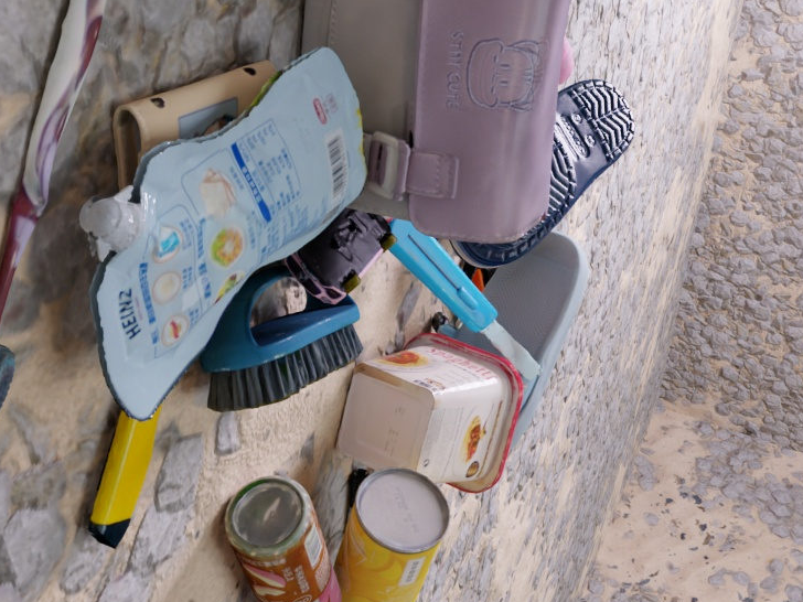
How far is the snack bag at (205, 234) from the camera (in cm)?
47.9
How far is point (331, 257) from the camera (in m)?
0.601
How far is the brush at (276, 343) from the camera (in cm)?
59.6
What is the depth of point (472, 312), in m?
0.793
